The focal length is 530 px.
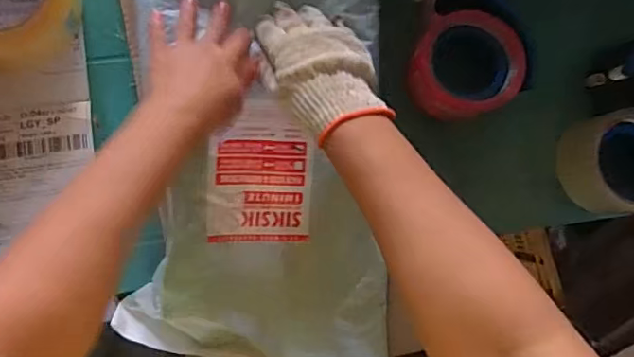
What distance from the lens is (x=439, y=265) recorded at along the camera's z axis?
32.4cm

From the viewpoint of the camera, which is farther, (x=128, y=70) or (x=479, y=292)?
(x=128, y=70)

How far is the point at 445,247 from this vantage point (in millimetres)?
325

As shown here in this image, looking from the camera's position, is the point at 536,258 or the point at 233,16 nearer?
the point at 233,16

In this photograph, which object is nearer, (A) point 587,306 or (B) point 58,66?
(B) point 58,66

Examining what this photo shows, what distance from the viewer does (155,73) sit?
0.391m

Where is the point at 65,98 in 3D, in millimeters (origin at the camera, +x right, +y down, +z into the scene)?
(-234, -74, 466)

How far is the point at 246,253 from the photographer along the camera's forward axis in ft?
1.554

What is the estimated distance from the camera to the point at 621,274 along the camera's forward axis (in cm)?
113.9

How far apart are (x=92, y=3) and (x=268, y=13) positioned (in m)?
0.172

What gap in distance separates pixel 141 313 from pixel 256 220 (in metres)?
0.130

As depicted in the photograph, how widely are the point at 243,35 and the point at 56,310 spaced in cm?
28.6

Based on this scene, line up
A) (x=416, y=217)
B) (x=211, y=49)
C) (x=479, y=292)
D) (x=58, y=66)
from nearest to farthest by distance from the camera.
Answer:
1. (x=479, y=292)
2. (x=416, y=217)
3. (x=211, y=49)
4. (x=58, y=66)

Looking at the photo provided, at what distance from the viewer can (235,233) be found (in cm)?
47.4

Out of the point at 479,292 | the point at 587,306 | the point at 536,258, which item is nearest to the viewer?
the point at 479,292

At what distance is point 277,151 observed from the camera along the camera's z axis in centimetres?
47.1

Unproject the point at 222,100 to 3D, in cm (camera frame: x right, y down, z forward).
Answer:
(-7.0, -5.8, 38.6)

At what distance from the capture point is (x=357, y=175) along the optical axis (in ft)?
1.208

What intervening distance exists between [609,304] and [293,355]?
0.886 metres

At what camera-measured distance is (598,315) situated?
1.133m

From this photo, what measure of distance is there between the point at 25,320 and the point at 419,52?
15.93 inches

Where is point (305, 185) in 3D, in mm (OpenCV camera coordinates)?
(-12, 6, 486)

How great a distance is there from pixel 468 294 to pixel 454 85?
0.900 ft
